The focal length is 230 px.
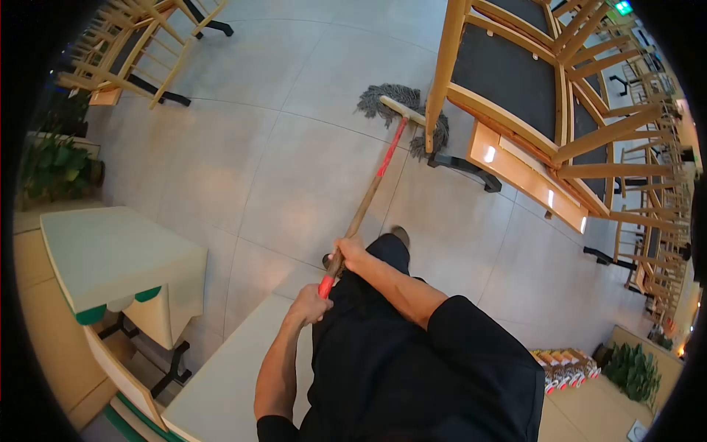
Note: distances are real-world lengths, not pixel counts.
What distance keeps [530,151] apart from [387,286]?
518mm

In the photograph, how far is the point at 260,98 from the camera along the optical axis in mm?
1084

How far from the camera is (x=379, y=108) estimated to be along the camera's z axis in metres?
1.177

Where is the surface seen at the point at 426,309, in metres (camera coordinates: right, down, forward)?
(0.123, 0.151, 0.406)

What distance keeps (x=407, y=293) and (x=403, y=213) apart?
869 millimetres

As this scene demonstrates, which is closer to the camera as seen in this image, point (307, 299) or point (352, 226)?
point (307, 299)

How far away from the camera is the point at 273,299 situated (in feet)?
4.173

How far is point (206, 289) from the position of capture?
127.9 centimetres

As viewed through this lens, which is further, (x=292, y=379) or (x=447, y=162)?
(x=447, y=162)

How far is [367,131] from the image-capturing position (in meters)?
1.198

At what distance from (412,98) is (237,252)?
4.655 ft

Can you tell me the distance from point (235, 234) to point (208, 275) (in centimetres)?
39.3

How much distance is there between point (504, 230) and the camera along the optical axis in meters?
1.275

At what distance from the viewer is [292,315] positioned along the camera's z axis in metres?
0.410

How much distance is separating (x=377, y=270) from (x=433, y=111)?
0.481 metres

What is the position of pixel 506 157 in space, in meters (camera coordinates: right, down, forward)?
(0.400, -0.202, 0.512)

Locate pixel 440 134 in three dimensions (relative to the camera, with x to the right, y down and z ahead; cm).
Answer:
(44.8, -55.0, 116.4)

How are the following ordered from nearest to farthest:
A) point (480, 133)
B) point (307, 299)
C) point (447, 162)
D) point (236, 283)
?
point (307, 299) < point (480, 133) < point (447, 162) < point (236, 283)

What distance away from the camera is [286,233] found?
1.277 m

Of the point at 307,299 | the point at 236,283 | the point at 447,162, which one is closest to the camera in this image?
the point at 307,299

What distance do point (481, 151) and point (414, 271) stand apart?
2.920ft

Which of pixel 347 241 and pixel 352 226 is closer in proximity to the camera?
pixel 347 241

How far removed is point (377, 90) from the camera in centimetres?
115.6
